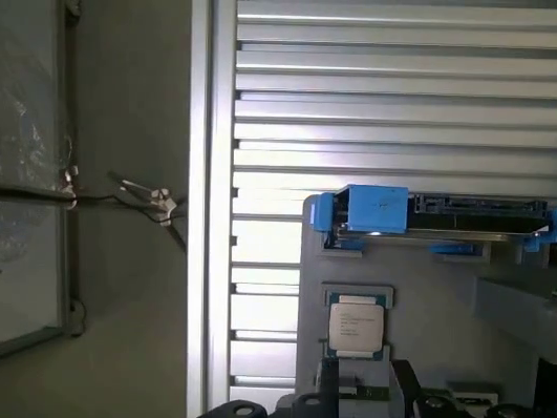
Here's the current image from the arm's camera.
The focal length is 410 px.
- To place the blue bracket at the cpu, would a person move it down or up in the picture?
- Down.
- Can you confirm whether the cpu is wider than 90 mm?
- No.
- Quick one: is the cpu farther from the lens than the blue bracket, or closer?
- Farther.
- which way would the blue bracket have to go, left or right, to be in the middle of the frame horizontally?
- Left.
